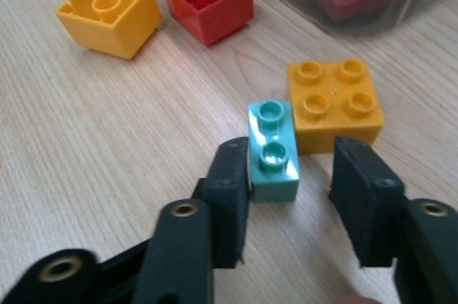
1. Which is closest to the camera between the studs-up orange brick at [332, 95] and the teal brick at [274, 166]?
teal brick
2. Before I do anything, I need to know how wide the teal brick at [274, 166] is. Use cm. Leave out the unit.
1.4
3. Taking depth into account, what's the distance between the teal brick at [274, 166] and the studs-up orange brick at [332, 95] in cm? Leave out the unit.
4.5
